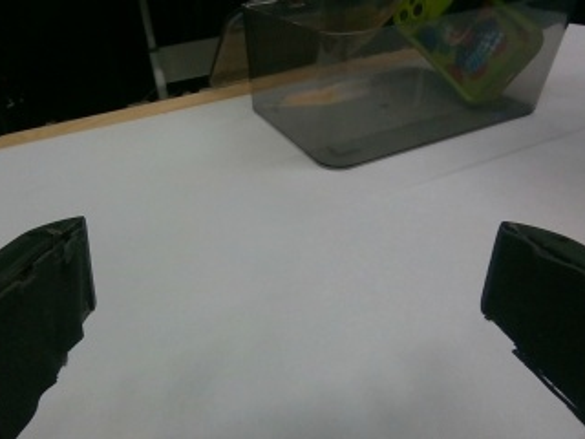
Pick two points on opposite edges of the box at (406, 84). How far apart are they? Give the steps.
Real size ≈ 25.0 cm
Opposite edges: (253, 84), (542, 84)
Size in pixels = 542 − 253 = 289 px
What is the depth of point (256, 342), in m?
0.19
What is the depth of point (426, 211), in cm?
25.8
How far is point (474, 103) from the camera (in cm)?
31.9
